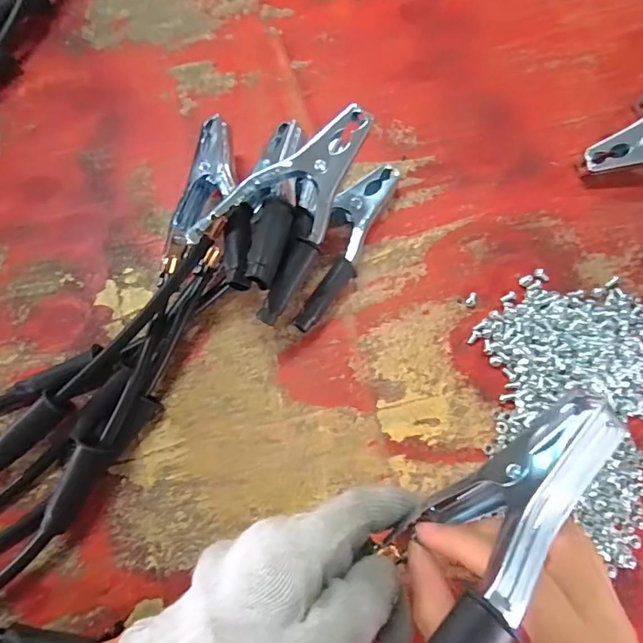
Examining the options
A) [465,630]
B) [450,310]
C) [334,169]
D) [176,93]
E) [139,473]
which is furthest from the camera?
[176,93]

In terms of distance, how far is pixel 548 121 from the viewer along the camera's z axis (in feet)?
1.261

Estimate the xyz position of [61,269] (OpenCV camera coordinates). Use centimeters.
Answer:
(-20.3, -4.1, 34.5)

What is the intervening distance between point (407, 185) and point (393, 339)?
0.431 ft

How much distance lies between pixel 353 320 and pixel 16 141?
322mm

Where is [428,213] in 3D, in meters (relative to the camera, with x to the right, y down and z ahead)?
(0.087, -0.089, 0.362)

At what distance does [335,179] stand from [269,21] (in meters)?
0.233

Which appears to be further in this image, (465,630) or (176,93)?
(176,93)

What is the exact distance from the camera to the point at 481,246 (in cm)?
35.4

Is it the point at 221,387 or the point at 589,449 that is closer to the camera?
the point at 589,449

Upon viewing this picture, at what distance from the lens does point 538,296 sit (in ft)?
1.110

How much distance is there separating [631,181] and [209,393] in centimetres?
38.7

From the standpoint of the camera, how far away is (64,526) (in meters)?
0.283

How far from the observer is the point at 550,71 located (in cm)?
39.8

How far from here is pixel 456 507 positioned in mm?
208

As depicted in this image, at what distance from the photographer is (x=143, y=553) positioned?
296mm

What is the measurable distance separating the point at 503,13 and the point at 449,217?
22.2 centimetres

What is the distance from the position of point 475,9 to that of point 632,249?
0.878ft

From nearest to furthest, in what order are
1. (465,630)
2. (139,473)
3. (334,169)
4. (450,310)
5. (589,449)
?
(465,630) < (589,449) < (334,169) < (139,473) < (450,310)

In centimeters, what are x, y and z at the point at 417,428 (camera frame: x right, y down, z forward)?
(6.9, 7.7, 31.9)

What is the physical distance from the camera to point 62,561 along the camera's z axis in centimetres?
29.5

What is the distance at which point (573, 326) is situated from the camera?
1.069 ft

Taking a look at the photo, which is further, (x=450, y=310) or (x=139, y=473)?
(x=450, y=310)
